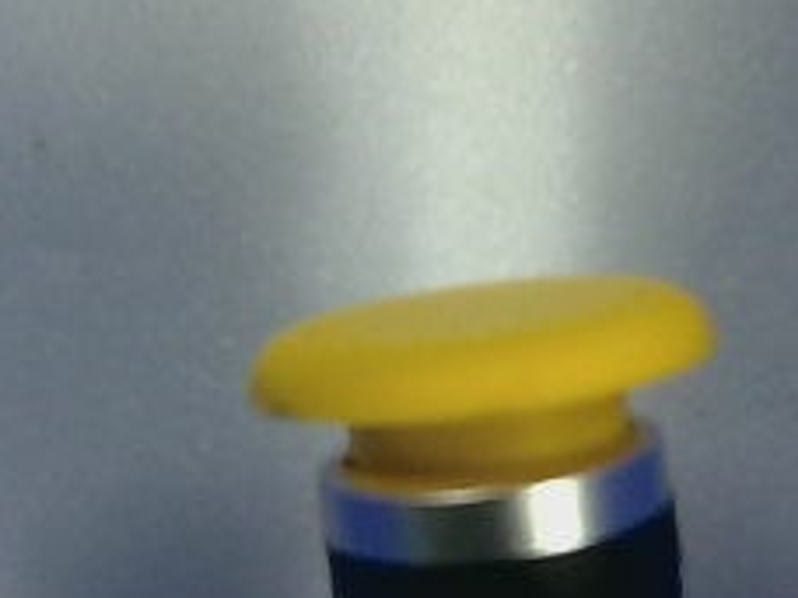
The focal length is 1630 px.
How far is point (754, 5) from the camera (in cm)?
18.3
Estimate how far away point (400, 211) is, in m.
0.18
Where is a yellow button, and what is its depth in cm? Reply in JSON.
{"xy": [474, 379], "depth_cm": 13.2}
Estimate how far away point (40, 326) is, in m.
0.19
